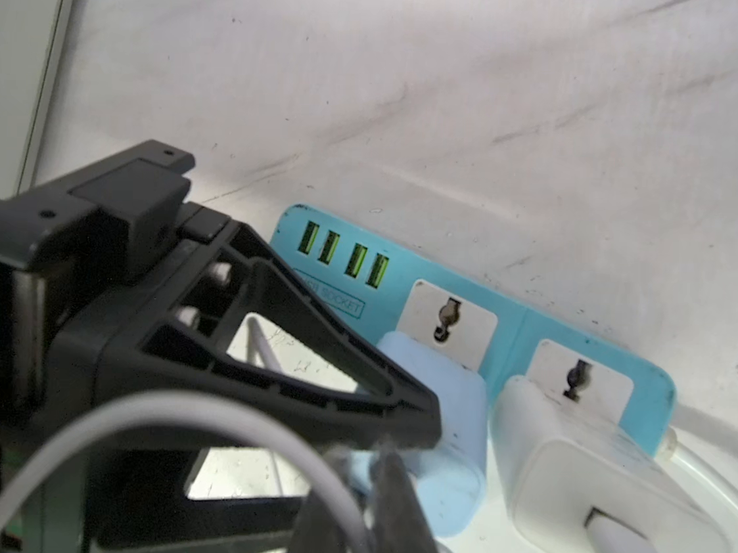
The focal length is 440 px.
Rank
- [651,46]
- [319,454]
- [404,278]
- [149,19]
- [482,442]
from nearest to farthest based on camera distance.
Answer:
[319,454], [482,442], [404,278], [651,46], [149,19]

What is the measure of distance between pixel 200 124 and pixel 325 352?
15.4cm

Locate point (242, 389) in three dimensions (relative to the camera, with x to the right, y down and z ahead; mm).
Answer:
(-28, 22, 98)

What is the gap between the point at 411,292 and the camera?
16.5 cm

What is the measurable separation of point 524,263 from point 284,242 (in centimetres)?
10.5

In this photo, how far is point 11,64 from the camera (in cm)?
23.1

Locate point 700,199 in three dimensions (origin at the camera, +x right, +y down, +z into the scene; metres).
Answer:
(0.137, -0.030, 0.185)

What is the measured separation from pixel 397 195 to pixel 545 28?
0.097m

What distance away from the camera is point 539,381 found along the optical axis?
0.160 m

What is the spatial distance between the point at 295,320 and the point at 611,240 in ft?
0.465

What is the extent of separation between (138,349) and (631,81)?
210 mm

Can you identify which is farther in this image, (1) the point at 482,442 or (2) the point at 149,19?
(2) the point at 149,19

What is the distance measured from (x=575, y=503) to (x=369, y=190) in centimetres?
13.9

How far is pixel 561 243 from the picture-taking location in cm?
19.5

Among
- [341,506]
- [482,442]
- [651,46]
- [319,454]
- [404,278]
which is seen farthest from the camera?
[651,46]

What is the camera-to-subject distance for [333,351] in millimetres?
126

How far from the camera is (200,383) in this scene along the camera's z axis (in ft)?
0.305

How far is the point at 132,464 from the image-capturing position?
11.7cm

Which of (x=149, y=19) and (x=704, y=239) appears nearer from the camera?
(x=704, y=239)

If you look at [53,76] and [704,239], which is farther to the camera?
[53,76]

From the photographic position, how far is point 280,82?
0.706ft

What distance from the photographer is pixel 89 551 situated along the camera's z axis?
0.108 metres

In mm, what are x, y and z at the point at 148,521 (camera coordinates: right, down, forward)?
(-54, 55, 113)
